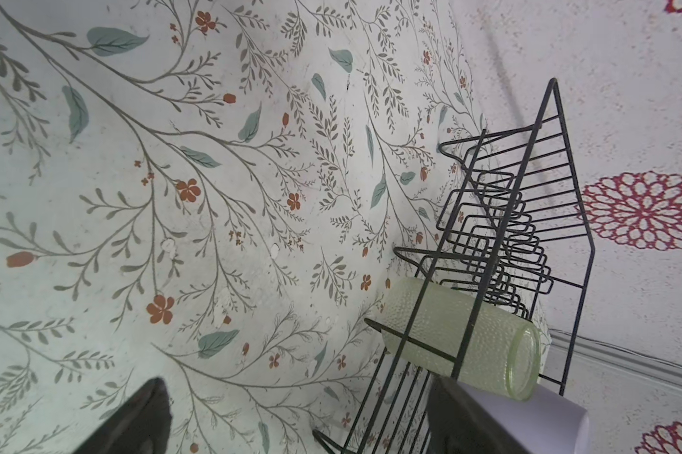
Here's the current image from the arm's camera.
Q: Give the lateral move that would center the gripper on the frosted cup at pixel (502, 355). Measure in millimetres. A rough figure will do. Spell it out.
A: right by one hundred fifty-four millimetres
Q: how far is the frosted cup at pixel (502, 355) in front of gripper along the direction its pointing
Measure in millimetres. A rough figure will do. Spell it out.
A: one hundred ten millimetres
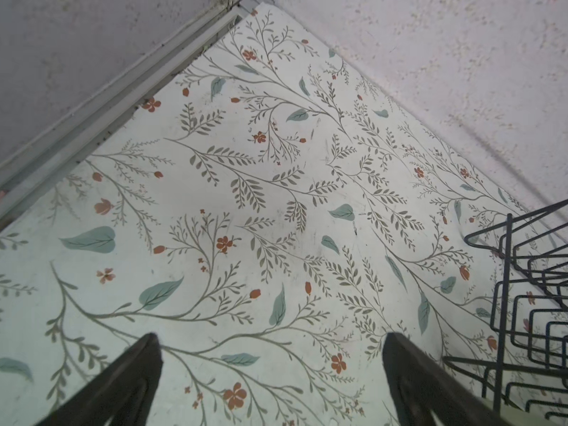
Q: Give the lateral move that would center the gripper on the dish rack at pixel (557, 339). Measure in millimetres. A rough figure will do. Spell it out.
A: right by three hundred fifty-seven millimetres
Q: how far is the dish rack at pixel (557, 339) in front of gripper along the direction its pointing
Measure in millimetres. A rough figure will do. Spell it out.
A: one hundred thirty-five millimetres
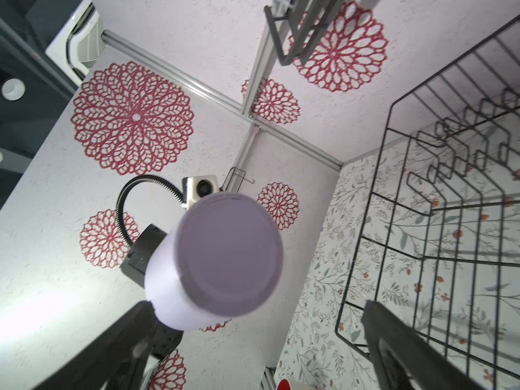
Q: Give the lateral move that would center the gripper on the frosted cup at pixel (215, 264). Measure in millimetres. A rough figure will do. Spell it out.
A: left by twenty millimetres
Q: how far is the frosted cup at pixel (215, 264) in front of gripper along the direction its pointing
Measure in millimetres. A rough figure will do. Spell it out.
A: eighteen millimetres
